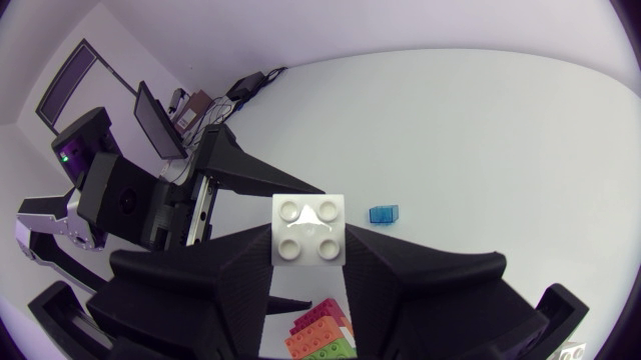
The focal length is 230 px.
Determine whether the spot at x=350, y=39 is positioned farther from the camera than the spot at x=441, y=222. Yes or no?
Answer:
yes
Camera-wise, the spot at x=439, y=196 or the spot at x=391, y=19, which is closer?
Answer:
the spot at x=439, y=196
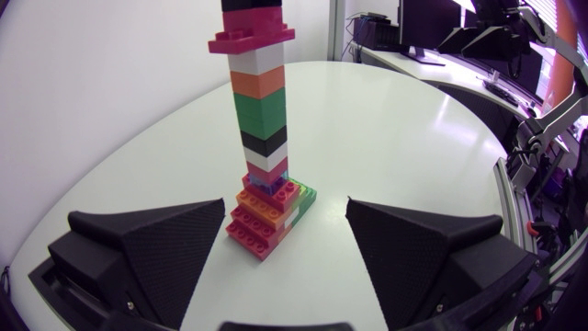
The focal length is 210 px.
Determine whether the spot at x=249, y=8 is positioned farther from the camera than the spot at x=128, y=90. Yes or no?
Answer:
no
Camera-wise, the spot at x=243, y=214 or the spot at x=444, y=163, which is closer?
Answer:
the spot at x=243, y=214
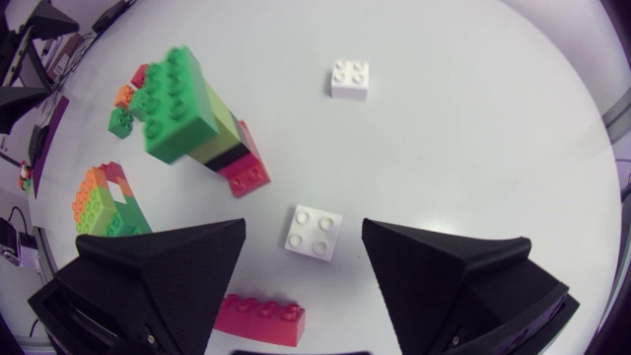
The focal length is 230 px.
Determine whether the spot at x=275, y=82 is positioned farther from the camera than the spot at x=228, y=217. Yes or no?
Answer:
yes
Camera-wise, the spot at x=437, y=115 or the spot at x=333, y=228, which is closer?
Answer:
the spot at x=333, y=228
